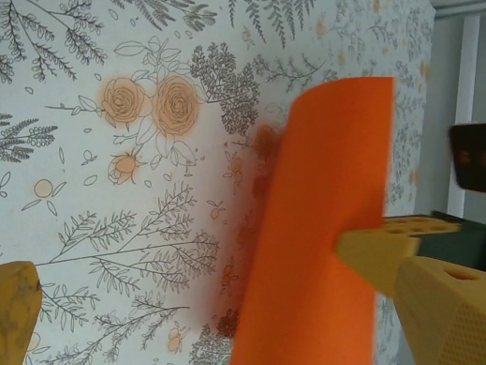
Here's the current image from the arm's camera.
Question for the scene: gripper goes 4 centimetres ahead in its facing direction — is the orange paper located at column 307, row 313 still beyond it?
Yes

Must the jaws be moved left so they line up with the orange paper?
No

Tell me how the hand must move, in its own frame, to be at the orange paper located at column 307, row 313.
Right 5.4 centimetres, then down 10.9 centimetres, then forward 7.9 centimetres

